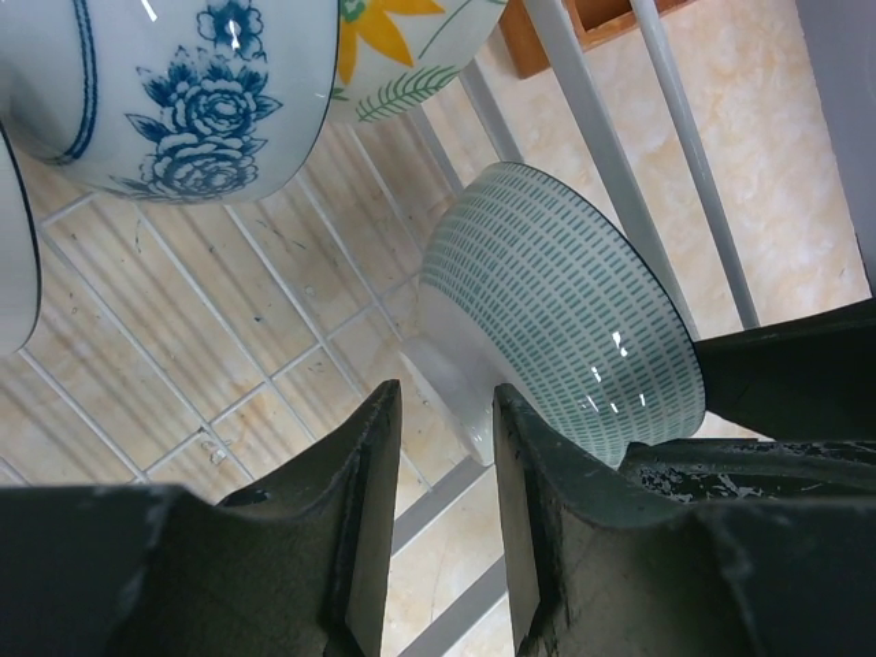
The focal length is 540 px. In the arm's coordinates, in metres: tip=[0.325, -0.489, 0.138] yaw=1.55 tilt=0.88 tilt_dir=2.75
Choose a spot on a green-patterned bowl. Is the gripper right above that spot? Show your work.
Green-patterned bowl: at (539, 301)
Where the gripper would land: (434, 392)
Offset right in the picture ≈ 0.019 m
Offset up in the picture ≈ 0.027 m
Picture right, in the arm's axes = (cos(yaw), sin(yaw)) = (cos(1.55), sin(1.55)) = (0.021, 1.000)
Picture up, in the arm's axes = (-sin(yaw), cos(yaw)) = (-1.000, 0.021)
Move = offset right × picture right + offset up × picture up = 0.019 × (0.021, 1.000) + 0.027 × (-1.000, 0.021) = (-0.027, 0.020) m
Target = tip + move = (0.325, -0.489) + (-0.027, 0.020) = (0.298, -0.469) m
Length of the move = √((-0.027)² + 0.020²) = 0.034 m
Lined up (within 0.02 m)? 0.034 ≥ 0.02, so no
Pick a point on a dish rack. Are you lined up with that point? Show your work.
Dish rack: at (266, 389)
Where the gripper would land: (434, 392)
Offset right in the picture ≈ -0.040 m
Offset up in the picture ≈ -0.014 m
Picture right, in the arm's axes = (cos(yaw), sin(yaw)) = (cos(1.55), sin(1.55)) = (0.021, 1.000)
Picture up, in the arm's axes = (-sin(yaw), cos(yaw)) = (-1.000, 0.021)
Move = offset right × picture right + offset up × picture up = -0.040 × (0.021, 1.000) + (-0.014) × (-1.000, 0.021) = (0.013, -0.040) m
Target = tip + move = (0.325, -0.489) + (0.013, -0.040) = (0.338, -0.529) m
Length of the move = √(0.013² + (-0.040)²) = 0.042 m
Lined up (within 0.02 m)? 0.042 ≥ 0.02, so no
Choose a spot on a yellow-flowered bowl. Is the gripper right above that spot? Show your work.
Yellow-flowered bowl: at (403, 48)
Where the gripper would land: (434, 392)
Offset right in the picture ≈ -0.011 m
Offset up in the picture ≈ 0.096 m
Picture right, in the arm's axes = (cos(yaw), sin(yaw)) = (cos(1.55), sin(1.55)) = (0.021, 1.000)
Picture up, in the arm's axes = (-sin(yaw), cos(yaw)) = (-1.000, 0.021)
Move = offset right × picture right + offset up × picture up = -0.011 × (0.021, 1.000) + 0.096 × (-1.000, 0.021) = (-0.096, -0.009) m
Target = tip + move = (0.325, -0.489) + (-0.096, -0.009) = (0.229, -0.498) m
Length of the move = √((-0.096)² + (-0.009)²) = 0.096 m
Lined up (within 0.02 m)? 0.096 ≥ 0.02, so no
